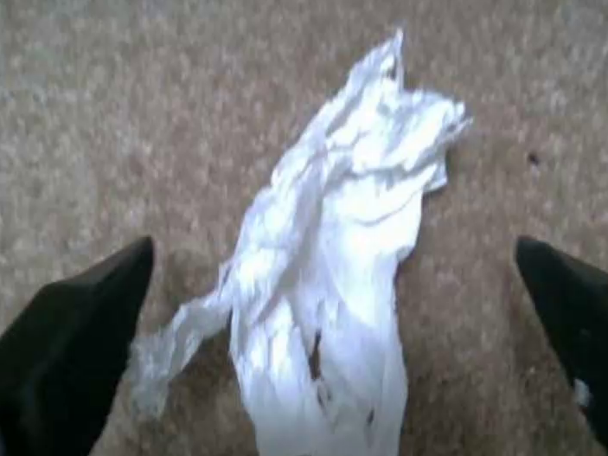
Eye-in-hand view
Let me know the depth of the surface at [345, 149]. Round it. It's 13 centimeters away.
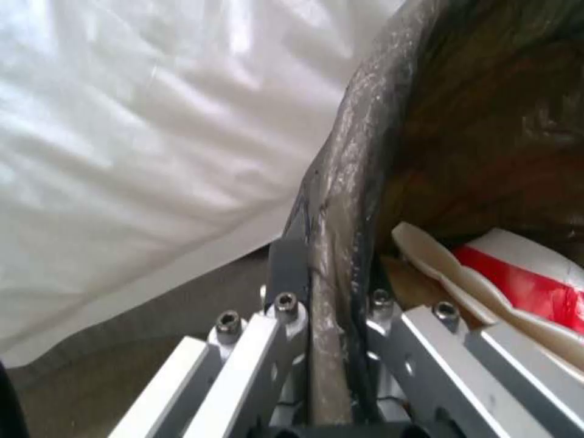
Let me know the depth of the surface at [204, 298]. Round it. It's 52 centimeters away.
